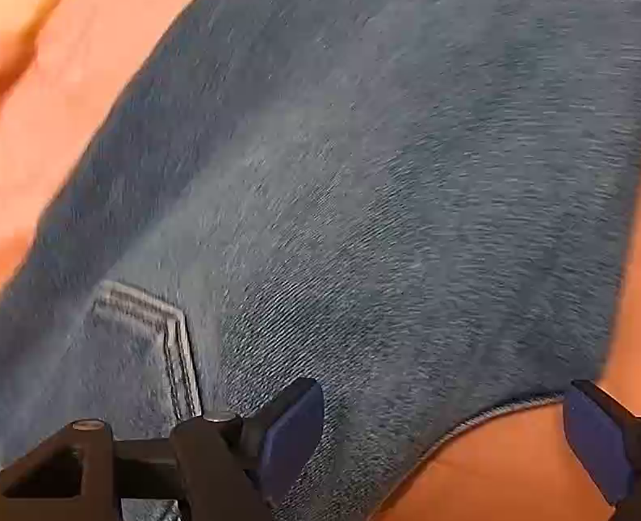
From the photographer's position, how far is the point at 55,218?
0.291m

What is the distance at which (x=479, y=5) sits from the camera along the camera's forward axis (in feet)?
0.697

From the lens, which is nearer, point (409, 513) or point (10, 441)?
point (409, 513)

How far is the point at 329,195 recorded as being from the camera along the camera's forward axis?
21.1 centimetres

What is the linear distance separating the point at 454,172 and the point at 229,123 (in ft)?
0.386

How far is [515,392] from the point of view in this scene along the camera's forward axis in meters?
0.173

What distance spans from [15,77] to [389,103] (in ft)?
1.387

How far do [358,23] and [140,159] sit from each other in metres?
0.123

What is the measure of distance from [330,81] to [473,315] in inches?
4.60

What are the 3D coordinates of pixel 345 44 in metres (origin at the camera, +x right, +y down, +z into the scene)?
(0.008, -0.091, 0.244)

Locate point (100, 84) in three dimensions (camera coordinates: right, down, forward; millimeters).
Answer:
(-154, -116, 382)

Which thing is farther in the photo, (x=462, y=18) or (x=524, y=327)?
(x=462, y=18)

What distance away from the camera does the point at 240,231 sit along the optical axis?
0.229 metres

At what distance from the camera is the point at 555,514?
156mm

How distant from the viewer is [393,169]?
20.2 cm

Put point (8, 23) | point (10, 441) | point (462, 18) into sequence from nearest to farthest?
point (462, 18)
point (10, 441)
point (8, 23)

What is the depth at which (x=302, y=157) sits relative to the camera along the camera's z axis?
0.227 metres

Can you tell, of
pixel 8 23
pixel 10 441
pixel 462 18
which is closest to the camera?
pixel 462 18

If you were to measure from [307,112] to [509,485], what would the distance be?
158mm

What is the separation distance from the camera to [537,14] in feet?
0.653

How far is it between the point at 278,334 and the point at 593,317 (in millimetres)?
102

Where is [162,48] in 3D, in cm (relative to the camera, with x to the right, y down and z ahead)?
(-8.7, -11.0, 30.0)

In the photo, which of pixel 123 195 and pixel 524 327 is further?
pixel 123 195
